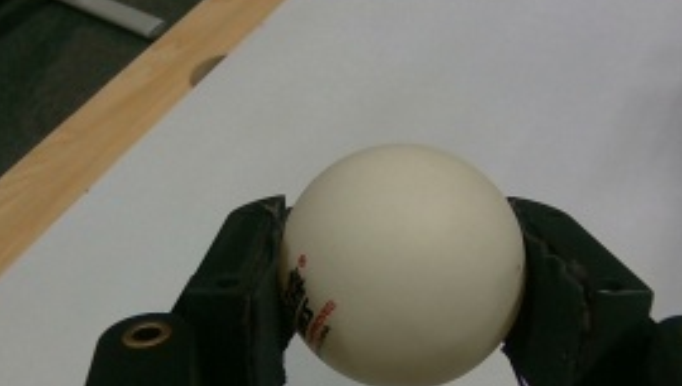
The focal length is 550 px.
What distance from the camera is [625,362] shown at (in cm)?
6.4

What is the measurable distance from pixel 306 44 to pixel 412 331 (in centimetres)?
40.3

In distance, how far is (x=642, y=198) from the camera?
32.1 cm

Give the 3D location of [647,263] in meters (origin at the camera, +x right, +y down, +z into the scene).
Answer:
(0.167, 0.039, 0.294)

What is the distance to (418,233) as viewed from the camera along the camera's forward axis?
6.9 centimetres

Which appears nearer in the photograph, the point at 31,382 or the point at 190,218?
the point at 31,382

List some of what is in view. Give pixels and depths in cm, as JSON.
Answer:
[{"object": "white ball", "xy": [405, 266], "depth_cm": 6.8}]

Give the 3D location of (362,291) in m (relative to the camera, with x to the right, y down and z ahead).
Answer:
(0.003, 0.013, 0.069)

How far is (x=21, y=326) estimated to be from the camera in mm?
314

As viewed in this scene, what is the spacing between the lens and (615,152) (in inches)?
13.54

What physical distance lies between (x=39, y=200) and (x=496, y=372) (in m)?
0.34

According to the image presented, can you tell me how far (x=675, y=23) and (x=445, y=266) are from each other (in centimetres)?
43.5

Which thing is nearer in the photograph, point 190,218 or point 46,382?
point 46,382

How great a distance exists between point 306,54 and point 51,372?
285 millimetres

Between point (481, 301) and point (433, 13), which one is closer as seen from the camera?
point (481, 301)

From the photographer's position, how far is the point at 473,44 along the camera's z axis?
422mm

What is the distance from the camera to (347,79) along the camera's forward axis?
41.5cm

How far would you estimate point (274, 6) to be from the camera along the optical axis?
522 millimetres
